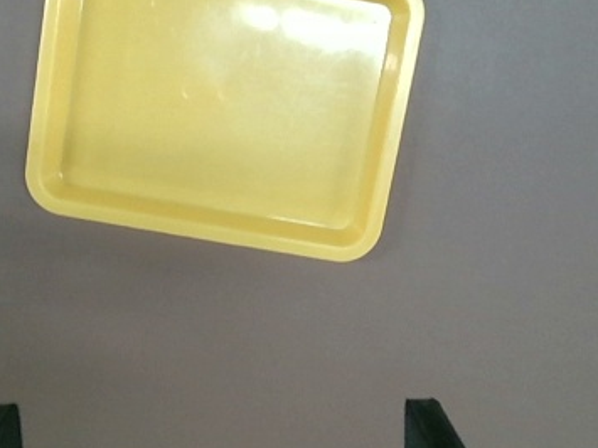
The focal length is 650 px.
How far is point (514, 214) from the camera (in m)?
0.619
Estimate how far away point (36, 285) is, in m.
0.643
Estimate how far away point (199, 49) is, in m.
0.605
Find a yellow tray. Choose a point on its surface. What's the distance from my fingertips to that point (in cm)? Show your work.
Where the fingertips would meet: pixel (213, 411), depth ~ 16.4 cm
Yellow tray: pixel (224, 83), depth ~ 60.9 cm
Ahead = object depth - fingertip depth = 60.9 - 16.4 = 44.5 cm
Right of the fingertips ~ -1.9 cm
Down from the fingertips ~ -14.5 cm
Total distance = sqrt(ahead**2 + right**2 + down**2) = sqrt(44.5**2 + (-1.9)**2 + (-14.5)**2) = 46.8 cm
